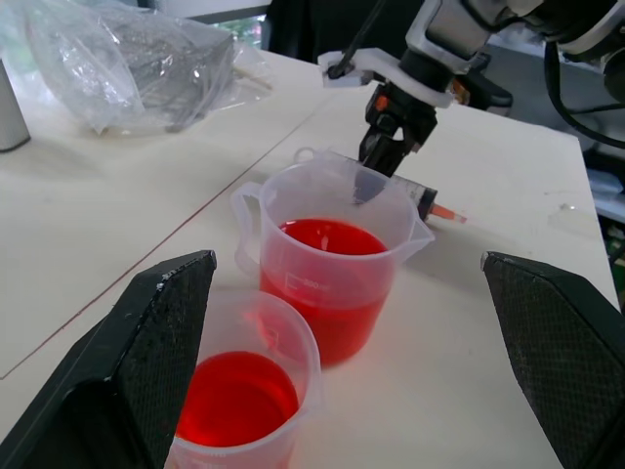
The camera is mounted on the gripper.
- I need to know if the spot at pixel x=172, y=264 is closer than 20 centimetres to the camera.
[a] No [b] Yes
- [b] Yes
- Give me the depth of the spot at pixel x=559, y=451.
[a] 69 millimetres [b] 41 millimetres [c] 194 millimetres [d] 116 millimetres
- [a] 69 millimetres
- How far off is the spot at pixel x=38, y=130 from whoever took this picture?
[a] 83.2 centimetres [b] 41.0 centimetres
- [b] 41.0 centimetres
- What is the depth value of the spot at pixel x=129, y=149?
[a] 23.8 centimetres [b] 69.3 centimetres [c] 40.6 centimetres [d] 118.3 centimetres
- [c] 40.6 centimetres
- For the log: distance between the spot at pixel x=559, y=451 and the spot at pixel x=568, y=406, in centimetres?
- 0.9 centimetres
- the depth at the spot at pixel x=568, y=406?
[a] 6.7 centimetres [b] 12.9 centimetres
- [a] 6.7 centimetres
